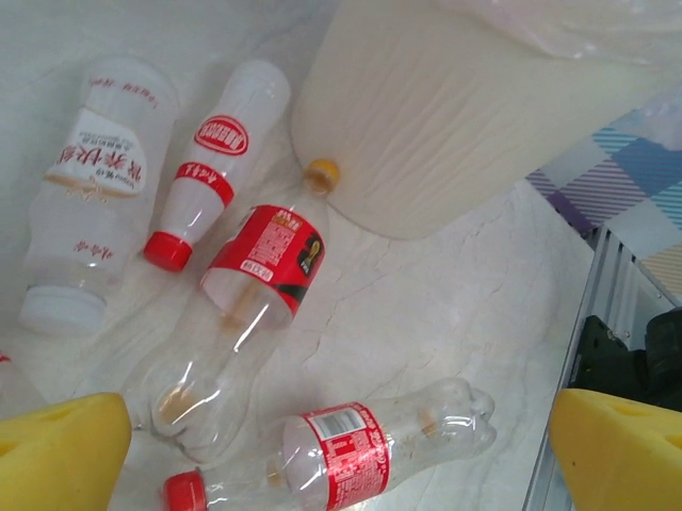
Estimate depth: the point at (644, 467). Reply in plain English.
6.7 centimeters from the camera.

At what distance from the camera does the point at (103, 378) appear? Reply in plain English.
Estimated at 26.4 centimeters.

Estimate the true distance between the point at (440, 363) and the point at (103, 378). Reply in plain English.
~28.1 centimeters

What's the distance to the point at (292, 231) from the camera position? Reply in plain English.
It's 29.4 centimeters away.

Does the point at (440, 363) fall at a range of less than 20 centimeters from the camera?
no

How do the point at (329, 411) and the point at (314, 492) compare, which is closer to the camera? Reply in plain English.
Looks like the point at (314, 492).

